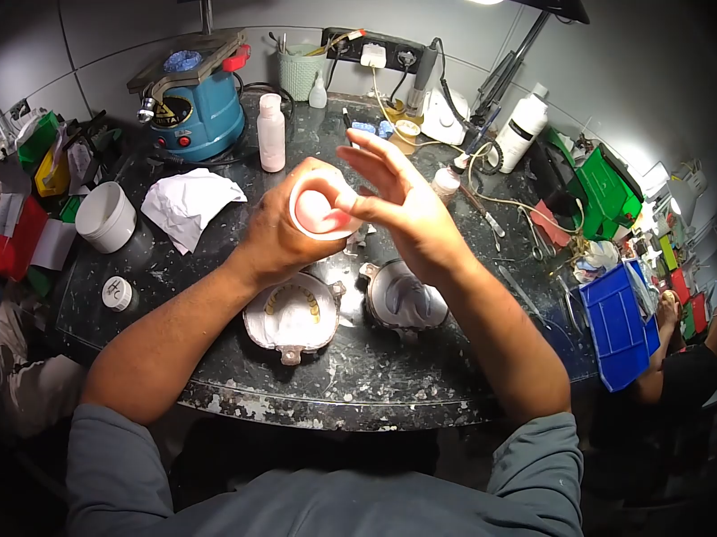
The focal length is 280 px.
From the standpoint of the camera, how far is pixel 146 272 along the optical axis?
0.284 m

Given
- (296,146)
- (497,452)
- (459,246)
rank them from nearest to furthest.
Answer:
(459,246)
(497,452)
(296,146)

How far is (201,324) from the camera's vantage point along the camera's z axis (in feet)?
0.711

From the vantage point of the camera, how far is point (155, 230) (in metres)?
0.310

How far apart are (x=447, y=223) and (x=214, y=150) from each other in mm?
364

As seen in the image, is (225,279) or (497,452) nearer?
(225,279)

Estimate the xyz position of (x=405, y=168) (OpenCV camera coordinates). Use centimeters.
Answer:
(4.4, -9.2, 23.9)

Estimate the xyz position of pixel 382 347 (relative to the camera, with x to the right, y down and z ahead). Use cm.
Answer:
(2.8, 9.1, 30.9)

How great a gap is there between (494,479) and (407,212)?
321 mm

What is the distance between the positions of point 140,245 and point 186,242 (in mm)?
85

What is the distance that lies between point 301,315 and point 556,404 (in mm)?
303

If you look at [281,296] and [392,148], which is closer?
[392,148]

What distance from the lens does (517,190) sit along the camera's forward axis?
1.635 ft

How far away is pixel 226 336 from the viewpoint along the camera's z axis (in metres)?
0.279

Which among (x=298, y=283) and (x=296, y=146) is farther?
(x=296, y=146)

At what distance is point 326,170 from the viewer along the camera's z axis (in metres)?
0.230

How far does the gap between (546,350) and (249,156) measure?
48.8cm

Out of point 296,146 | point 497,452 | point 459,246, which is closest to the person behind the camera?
point 459,246

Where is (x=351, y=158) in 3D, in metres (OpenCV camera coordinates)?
(-0.006, -0.115, 0.272)

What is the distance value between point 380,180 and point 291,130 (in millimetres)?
265

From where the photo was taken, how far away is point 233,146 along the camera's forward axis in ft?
1.271

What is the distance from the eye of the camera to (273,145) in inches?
13.48

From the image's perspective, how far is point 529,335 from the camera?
0.745 ft
